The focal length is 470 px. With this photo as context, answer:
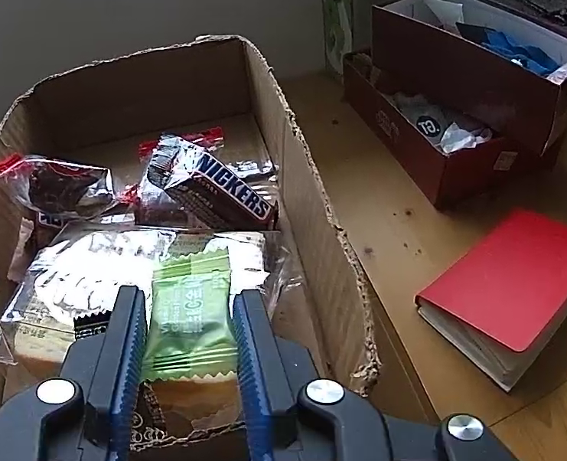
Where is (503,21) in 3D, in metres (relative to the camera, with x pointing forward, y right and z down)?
(0.624, 0.357, -0.304)

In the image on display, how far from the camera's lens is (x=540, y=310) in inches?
16.89

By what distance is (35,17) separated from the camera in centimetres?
61.0

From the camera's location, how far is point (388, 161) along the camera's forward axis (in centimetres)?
67.5

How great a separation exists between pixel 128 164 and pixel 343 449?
0.273 m

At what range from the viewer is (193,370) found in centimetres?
11.7

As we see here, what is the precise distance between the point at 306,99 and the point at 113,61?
1.799ft

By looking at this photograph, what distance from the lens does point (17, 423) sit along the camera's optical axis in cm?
6.4

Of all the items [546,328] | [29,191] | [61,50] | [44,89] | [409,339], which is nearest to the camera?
[29,191]

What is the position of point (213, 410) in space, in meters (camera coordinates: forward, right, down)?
(0.152, -0.021, 0.061)

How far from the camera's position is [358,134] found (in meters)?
0.724

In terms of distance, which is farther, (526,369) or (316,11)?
(316,11)

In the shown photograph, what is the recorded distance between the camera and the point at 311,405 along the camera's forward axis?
0.270ft

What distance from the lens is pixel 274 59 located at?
82.0 centimetres

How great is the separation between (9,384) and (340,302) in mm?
157

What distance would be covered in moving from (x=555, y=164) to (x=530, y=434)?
423mm

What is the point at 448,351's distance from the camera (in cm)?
46.7

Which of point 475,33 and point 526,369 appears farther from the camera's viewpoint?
point 475,33

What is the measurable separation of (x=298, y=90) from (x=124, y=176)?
0.588 m

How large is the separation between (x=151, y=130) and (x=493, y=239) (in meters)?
0.416

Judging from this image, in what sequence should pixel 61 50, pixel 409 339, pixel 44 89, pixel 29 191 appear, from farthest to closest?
pixel 61 50, pixel 409 339, pixel 44 89, pixel 29 191

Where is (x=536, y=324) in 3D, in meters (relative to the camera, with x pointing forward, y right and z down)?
(0.417, 0.255, 0.096)

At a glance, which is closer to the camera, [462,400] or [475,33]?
[462,400]
